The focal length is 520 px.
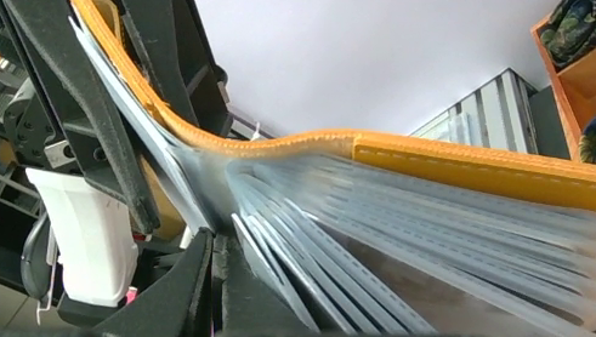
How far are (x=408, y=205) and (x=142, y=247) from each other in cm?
45.1

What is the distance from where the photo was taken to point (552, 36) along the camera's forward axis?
514 mm

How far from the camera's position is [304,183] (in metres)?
0.102

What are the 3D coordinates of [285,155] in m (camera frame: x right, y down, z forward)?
(-0.003, -0.002, 0.101)

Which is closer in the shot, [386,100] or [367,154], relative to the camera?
[367,154]

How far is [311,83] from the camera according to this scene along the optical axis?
706 millimetres

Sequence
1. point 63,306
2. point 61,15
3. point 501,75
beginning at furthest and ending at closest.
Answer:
point 501,75
point 63,306
point 61,15

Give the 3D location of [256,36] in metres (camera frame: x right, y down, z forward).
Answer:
(-0.053, -0.166, 0.658)

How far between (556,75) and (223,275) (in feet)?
1.634

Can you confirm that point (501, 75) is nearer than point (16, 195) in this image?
Yes

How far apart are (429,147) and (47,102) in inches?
6.60

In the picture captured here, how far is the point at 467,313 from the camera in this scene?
9.7cm

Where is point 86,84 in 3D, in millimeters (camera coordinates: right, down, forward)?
(-63, -25, 150)

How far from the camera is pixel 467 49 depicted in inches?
25.22

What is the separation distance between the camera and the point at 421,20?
2.033 ft

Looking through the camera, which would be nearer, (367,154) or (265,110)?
(367,154)

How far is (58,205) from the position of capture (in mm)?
356

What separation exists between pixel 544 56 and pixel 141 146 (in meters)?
0.502

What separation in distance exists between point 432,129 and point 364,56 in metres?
0.139

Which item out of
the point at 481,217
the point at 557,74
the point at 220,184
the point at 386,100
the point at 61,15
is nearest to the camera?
the point at 481,217

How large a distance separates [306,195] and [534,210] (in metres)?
0.039

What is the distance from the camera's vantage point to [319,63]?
681 millimetres

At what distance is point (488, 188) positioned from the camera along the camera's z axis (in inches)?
3.53
